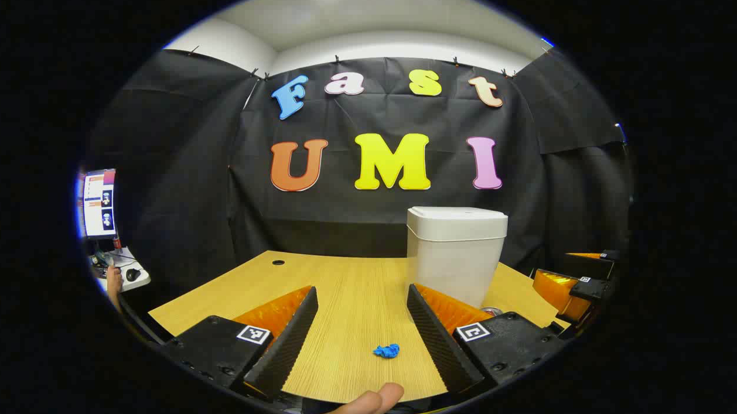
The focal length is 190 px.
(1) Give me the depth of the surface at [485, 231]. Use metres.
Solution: The camera is 0.277 m from the surface at [485, 231].
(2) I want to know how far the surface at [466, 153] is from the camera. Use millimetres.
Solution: Looks like 746 mm.
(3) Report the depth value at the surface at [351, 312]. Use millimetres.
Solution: Approximately 375 mm.
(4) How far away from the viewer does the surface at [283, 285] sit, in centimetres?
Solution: Roughly 47.8 cm.
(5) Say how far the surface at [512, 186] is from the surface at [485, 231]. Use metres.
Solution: Approximately 0.685 m.
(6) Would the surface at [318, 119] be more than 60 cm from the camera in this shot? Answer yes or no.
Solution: yes
